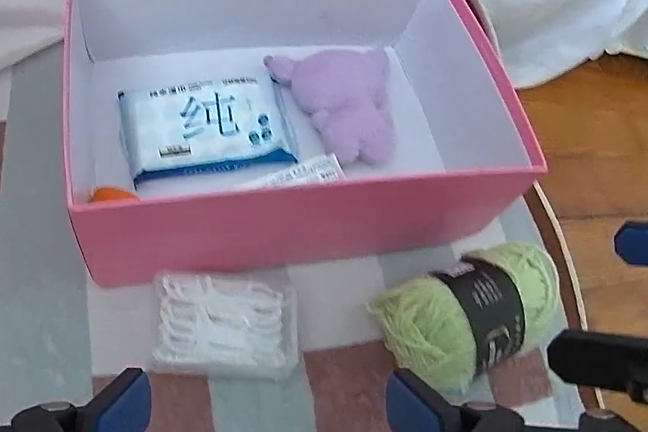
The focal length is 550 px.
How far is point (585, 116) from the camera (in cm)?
51.3
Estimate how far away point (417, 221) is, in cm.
34.6
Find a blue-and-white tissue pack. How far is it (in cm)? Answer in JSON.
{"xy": [205, 132], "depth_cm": 38.4}
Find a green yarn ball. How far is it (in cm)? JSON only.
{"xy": [467, 312], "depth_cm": 30.3}
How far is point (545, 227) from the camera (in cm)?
43.1
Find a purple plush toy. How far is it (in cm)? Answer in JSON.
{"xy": [347, 110], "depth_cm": 39.5}
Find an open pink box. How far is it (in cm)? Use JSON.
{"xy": [301, 232], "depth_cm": 32.5}
